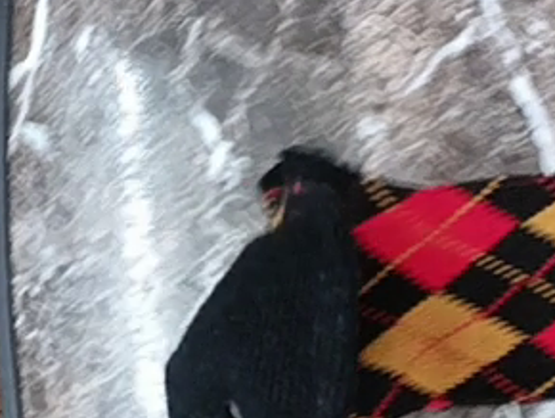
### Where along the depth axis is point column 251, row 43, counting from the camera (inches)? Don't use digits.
Nine inches.

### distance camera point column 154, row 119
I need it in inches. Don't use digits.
Nine inches.

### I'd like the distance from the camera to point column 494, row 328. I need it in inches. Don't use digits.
Eight inches.

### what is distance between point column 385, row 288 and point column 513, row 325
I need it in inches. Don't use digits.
Two inches.

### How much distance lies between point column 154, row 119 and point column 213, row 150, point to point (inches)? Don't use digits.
One inch.

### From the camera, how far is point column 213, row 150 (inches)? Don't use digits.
Nine inches.

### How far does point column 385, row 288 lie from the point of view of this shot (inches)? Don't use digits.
Nine inches.

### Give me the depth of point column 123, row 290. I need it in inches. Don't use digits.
Nine inches.

